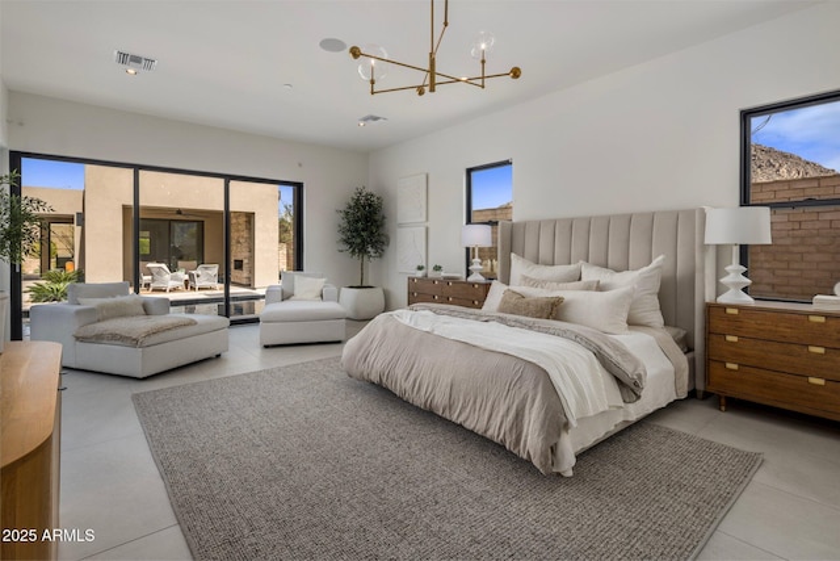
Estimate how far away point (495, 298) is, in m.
4.152
